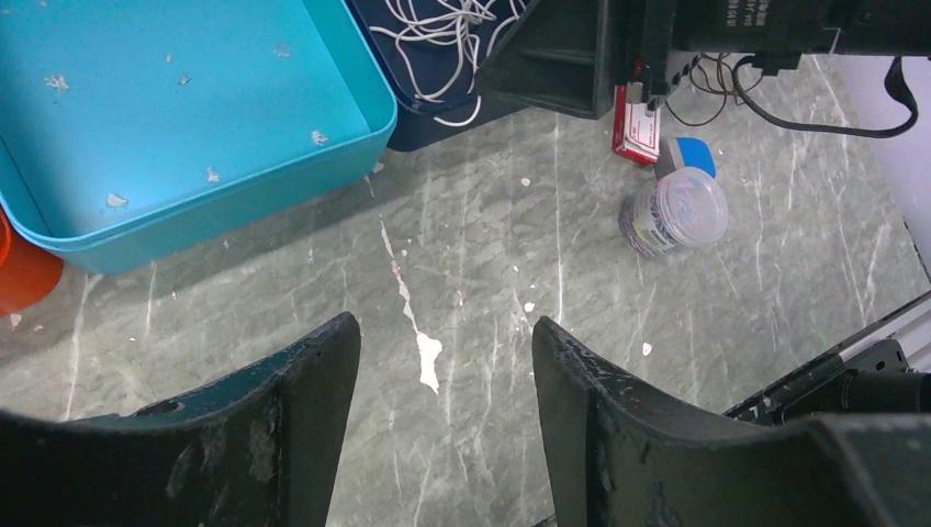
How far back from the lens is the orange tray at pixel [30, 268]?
216 mm
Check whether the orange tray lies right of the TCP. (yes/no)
no
